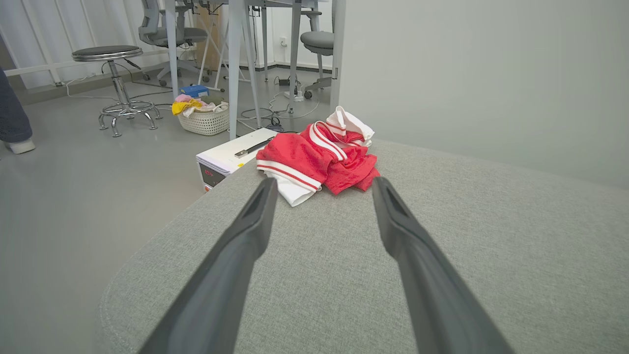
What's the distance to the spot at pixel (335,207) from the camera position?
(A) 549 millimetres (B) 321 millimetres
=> (B) 321 millimetres
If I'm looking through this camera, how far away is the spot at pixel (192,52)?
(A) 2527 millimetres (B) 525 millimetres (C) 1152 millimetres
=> (A) 2527 millimetres
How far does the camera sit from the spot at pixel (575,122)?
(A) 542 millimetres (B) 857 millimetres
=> (A) 542 millimetres
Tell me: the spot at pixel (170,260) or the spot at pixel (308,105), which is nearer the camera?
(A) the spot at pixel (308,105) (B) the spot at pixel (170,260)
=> (B) the spot at pixel (170,260)
